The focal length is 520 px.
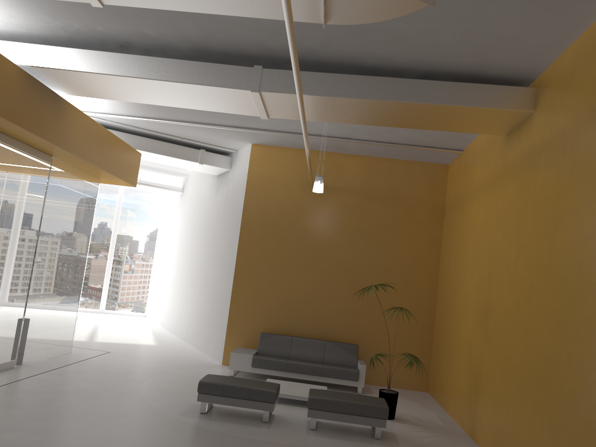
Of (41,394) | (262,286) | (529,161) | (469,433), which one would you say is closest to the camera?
(529,161)

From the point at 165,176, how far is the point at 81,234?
6.73 m

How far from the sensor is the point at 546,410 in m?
4.82

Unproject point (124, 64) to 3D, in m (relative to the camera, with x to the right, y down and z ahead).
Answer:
(-2.14, -1.96, 6.36)

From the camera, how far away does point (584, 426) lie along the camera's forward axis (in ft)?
13.6

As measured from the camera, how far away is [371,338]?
10083mm

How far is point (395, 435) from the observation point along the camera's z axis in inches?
263

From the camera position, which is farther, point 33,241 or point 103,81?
point 33,241

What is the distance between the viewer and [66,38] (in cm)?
657

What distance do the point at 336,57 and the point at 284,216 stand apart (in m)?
4.72

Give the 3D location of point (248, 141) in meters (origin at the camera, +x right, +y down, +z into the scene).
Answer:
(-1.02, -1.67, 10.55)

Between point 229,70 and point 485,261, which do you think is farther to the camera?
point 485,261

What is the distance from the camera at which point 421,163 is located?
10441 mm

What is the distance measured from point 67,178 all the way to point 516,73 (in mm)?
7034

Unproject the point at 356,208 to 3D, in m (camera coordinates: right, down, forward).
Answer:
(1.18, -0.31, 10.41)

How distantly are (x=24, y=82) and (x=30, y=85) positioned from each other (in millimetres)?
138

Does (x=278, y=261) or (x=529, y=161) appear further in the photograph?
(x=278, y=261)

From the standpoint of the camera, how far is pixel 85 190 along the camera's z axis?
9.35 metres

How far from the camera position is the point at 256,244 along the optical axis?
10.4 meters

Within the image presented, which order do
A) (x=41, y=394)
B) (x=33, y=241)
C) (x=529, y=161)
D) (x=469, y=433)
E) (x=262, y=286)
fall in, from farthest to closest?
(x=262, y=286), (x=33, y=241), (x=469, y=433), (x=41, y=394), (x=529, y=161)

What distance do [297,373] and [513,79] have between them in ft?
19.2

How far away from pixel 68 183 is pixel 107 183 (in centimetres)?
157

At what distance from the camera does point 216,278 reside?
37.1 ft
